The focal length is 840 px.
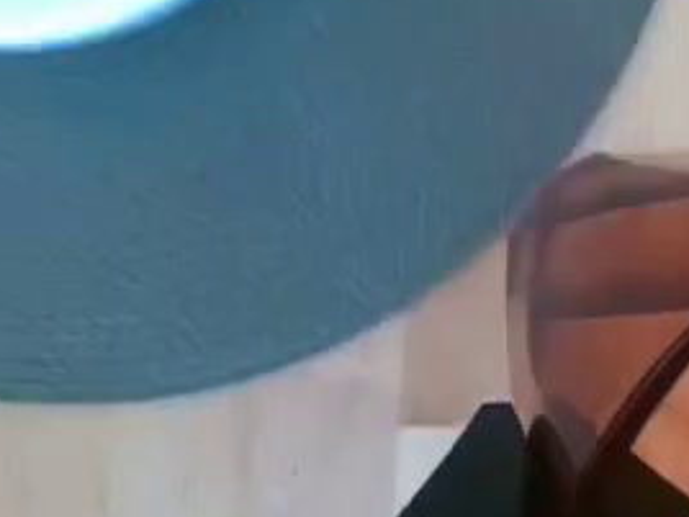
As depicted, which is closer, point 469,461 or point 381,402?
point 469,461

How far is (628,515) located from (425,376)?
183mm

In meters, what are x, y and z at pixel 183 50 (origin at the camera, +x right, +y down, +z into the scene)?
(-0.042, -0.056, 0.238)

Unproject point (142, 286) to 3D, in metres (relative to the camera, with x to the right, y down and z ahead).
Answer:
(-0.056, 0.008, 0.244)

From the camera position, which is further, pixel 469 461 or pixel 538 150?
pixel 538 150

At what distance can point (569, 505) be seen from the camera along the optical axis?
8.0cm

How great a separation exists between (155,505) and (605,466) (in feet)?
0.676

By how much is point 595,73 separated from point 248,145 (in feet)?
0.330

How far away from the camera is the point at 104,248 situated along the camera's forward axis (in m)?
0.242

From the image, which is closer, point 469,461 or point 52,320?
point 469,461

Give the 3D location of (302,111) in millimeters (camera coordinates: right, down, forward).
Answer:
(-11, -40, 238)

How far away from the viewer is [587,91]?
23.7 centimetres

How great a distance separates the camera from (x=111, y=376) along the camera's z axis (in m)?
0.248

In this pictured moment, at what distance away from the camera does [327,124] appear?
238 millimetres

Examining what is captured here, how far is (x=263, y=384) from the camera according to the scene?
0.255 m

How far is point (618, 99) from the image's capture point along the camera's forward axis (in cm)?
24.2

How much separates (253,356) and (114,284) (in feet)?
0.142

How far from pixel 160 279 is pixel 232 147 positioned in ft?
0.138

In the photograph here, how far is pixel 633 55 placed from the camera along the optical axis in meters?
0.240

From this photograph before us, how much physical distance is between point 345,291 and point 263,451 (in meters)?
0.057

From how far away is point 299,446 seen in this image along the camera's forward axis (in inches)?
10.16
